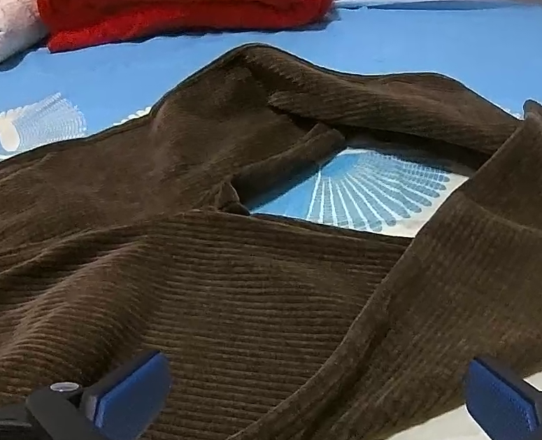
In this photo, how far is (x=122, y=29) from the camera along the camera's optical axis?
991 millimetres

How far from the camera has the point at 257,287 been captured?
405mm

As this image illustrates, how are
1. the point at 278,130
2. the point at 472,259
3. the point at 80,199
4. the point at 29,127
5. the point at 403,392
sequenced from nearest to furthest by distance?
1. the point at 403,392
2. the point at 472,259
3. the point at 80,199
4. the point at 278,130
5. the point at 29,127

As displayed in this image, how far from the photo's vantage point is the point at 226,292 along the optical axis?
0.403 metres

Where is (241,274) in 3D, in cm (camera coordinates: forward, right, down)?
(41.6, -2.4, 4.3)

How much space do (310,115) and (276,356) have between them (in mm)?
349

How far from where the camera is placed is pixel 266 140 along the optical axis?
618mm

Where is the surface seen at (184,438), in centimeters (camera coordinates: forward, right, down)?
(31.3, -5.7, 13.9)

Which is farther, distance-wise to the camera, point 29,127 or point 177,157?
point 29,127

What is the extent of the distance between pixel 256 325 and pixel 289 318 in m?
0.025

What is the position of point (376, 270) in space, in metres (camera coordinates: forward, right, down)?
(0.412, 0.084, 0.040)

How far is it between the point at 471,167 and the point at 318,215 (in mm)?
191

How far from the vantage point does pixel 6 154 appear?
0.670 meters

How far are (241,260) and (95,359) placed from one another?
14.2 centimetres

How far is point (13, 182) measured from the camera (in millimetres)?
578

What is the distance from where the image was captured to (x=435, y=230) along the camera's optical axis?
42.9 cm

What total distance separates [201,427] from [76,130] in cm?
51.8

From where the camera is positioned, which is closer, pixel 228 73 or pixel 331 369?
pixel 331 369

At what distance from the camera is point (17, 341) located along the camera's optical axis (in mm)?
362

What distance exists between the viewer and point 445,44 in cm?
88.6

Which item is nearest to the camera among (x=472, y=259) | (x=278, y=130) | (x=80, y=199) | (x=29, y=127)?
(x=472, y=259)

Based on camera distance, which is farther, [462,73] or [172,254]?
[462,73]

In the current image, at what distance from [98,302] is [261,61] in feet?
1.330
